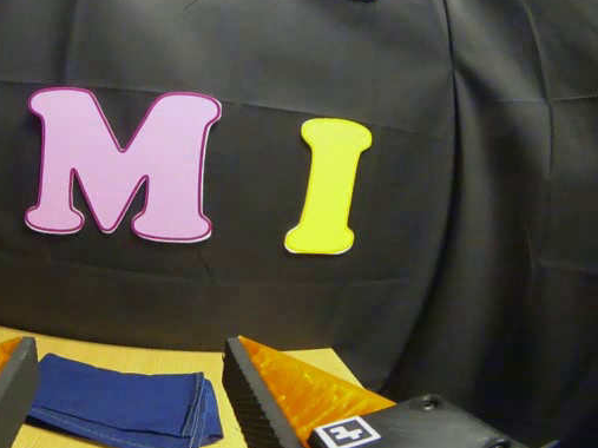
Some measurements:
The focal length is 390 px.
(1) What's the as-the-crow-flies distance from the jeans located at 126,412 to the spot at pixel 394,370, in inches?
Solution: Somewhere around 32.0 inches.
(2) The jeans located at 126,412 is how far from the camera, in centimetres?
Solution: Approximately 50.7 centimetres.
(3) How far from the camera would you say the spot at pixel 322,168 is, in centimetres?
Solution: Approximately 76.5 centimetres.
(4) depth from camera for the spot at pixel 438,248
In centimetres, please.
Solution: Close to 97.4 centimetres.
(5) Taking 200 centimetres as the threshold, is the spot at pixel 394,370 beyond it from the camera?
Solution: nope
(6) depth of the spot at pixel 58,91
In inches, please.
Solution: The camera is 20.9 inches from the spot at pixel 58,91.
